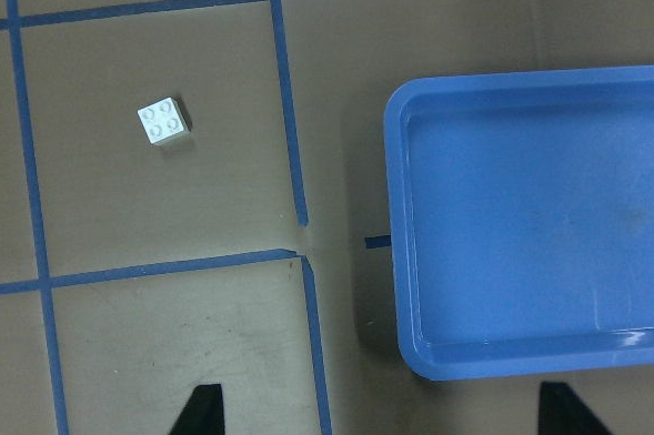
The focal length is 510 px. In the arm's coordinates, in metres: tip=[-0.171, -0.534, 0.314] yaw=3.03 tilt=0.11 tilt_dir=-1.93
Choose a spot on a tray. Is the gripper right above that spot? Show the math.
Tray: pixel (399, 270)
Going straight down, the gripper lands at: (348, 265)
Offset right in the picture ≈ 0.043 m
Offset up in the picture ≈ 0.000 m
Picture right, in the arm's axes = (cos(yaw), sin(yaw)) = (cos(3.03), sin(3.03)) = (-0.994, 0.111)
Picture up, in the arm's axes = (-sin(yaw), cos(yaw)) = (-0.111, -0.994)
Move = offset right × picture right + offset up × picture up = 0.043 × (-0.994, 0.111) + 0.000 × (-0.111, -0.994) = (-0.043, 0.005) m
Goal = tip + move = (-0.171, -0.534) + (-0.043, 0.005) = (-0.214, -0.529) m
Distance to move = √((-0.043)² + 0.005²) = 0.043 m
Lined up (within 0.02 m)? 0.043 ≥ 0.02, so no
